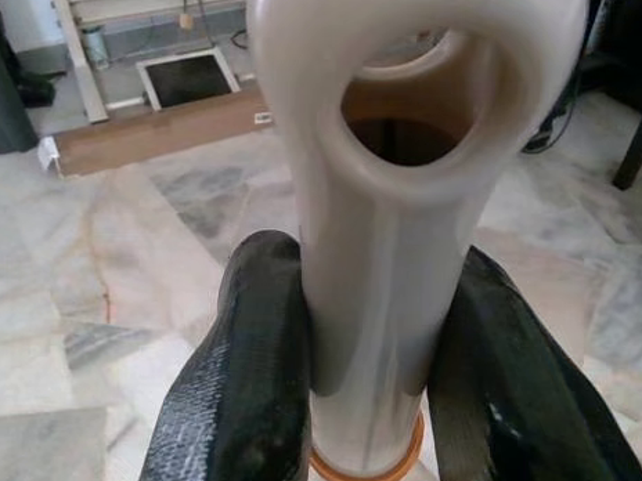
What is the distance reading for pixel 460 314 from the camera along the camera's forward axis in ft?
0.247

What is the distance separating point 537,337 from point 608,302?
113.9cm

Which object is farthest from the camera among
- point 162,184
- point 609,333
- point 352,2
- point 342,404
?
point 162,184

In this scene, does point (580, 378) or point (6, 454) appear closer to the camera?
point (580, 378)

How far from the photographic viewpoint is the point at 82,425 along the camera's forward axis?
2.889ft

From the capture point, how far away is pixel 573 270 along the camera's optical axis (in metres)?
1.132

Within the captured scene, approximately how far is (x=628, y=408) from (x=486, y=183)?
1018 mm

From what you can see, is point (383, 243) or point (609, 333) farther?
point (609, 333)

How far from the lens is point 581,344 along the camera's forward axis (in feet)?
3.274

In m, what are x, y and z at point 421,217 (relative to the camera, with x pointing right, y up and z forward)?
(0.011, 0.002, 0.061)

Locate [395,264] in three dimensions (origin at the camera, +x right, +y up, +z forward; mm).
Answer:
(9, -3, 65)

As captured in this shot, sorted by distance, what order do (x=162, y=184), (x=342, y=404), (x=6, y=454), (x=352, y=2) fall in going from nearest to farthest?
(x=352, y=2) → (x=342, y=404) → (x=6, y=454) → (x=162, y=184)

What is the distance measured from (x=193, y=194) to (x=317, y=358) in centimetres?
123.5

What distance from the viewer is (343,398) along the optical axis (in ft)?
0.287

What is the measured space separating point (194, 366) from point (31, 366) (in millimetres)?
1027

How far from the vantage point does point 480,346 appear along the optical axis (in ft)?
0.223

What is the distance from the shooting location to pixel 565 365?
6.5 centimetres

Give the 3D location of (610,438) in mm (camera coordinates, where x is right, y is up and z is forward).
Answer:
(31, -22, 60)

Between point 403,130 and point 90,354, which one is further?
point 90,354

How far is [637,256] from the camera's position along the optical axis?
3.812ft

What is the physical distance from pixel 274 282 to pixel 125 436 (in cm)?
89.4

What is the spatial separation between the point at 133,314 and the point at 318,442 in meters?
0.995

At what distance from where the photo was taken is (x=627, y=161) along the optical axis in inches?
50.53
